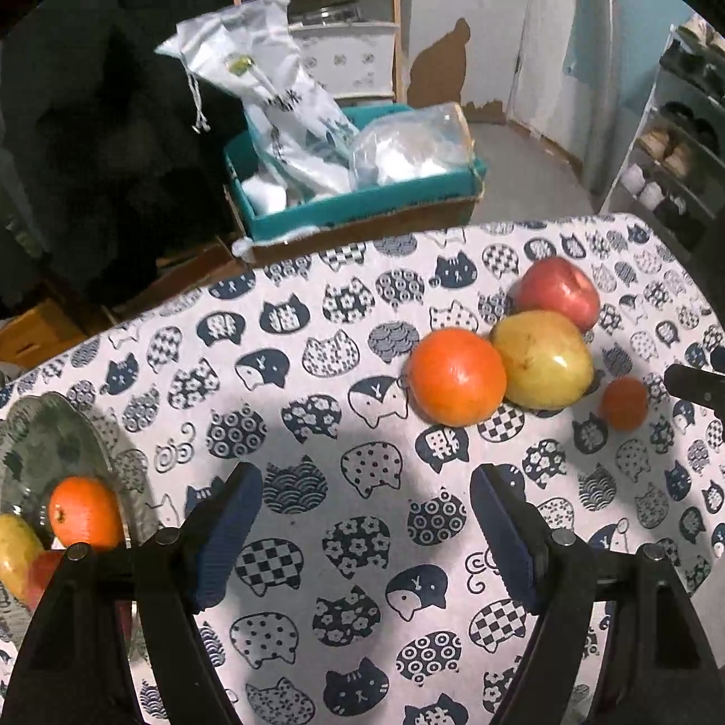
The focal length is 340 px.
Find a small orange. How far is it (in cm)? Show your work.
Pixel: (454, 371)
Edge pixels: (444, 329), (468, 424)
Span in pixels = √((468 - 444)² + (424 - 329)²) = 98 px
Actual span ≈ 6.1 cm
Depth = focal length · actual span / span in pixels = 340 · 6.1 / 98 = 21.2 cm
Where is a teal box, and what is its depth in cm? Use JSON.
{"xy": [457, 184], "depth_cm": 41.8}
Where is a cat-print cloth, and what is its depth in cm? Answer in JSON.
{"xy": [367, 603], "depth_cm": 17.1}
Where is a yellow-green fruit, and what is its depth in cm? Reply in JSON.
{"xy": [547, 361], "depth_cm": 19.8}
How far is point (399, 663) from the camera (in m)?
0.151
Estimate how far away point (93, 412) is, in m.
0.224
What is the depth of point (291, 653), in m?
0.144
